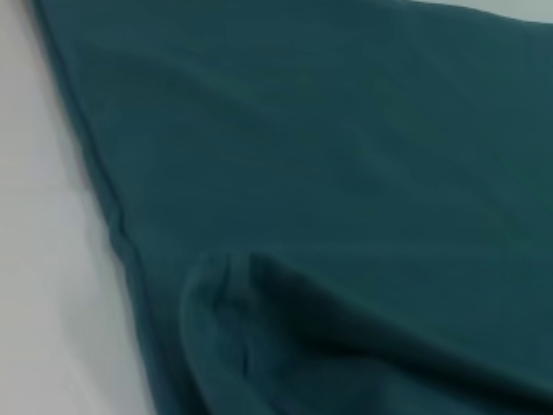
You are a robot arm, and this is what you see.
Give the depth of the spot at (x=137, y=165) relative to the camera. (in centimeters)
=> 36.1cm
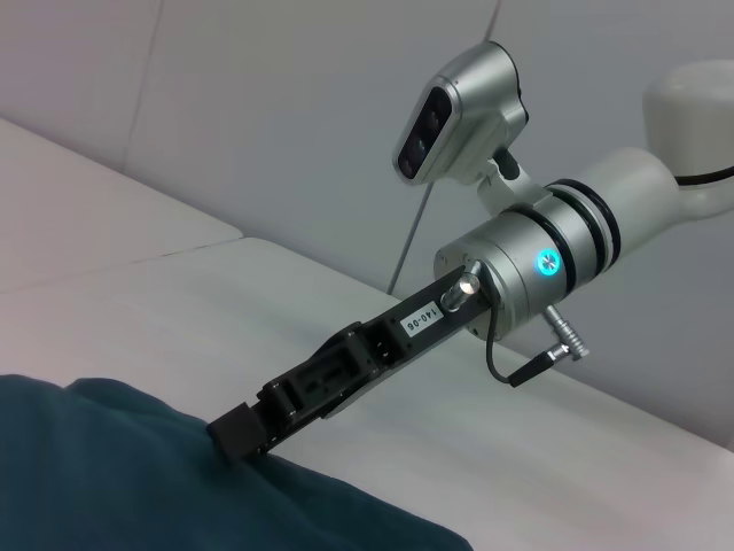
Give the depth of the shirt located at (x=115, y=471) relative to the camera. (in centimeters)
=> 35.8cm
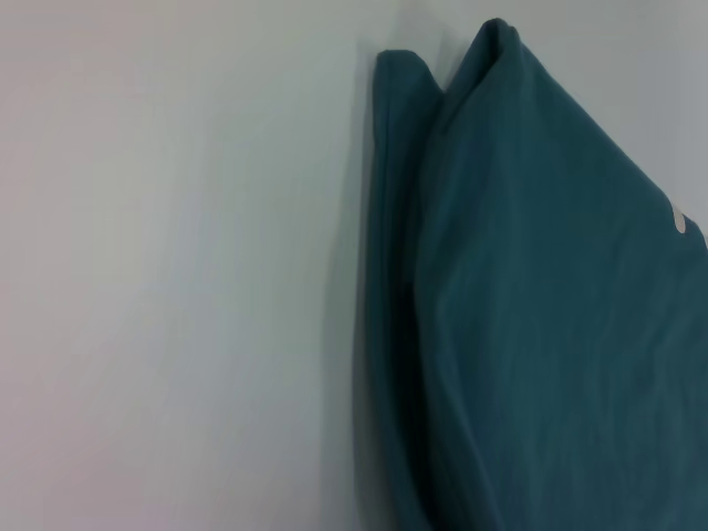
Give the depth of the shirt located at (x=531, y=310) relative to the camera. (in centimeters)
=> 29.2cm
